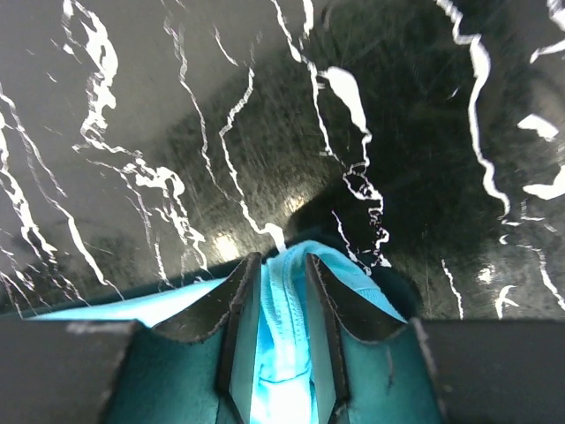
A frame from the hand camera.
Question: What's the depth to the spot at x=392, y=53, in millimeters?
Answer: Approx. 121 mm.

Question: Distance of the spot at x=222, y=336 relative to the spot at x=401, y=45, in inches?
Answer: Approx. 4.4 in.

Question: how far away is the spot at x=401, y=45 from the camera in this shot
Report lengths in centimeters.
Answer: Approx. 11.9 cm.

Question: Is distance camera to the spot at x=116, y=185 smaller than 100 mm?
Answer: No.

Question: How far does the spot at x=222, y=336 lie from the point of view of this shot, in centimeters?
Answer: Approx. 6.8 cm.

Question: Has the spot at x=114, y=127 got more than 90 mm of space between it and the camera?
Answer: Yes.

